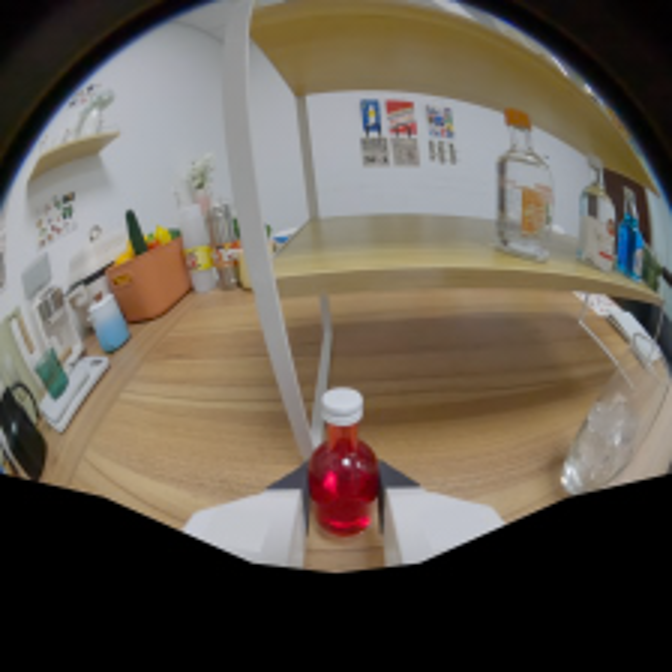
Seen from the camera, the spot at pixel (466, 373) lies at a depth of 27.0 cm.
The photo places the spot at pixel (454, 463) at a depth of 18.2 cm.
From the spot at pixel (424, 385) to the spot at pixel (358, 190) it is 176.5 cm.
